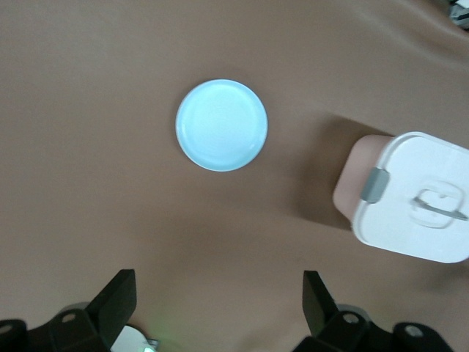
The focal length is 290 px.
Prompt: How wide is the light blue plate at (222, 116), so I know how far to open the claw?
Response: Roughly 18.7 centimeters.

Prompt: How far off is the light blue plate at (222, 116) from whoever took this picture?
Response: Around 58.8 centimeters.

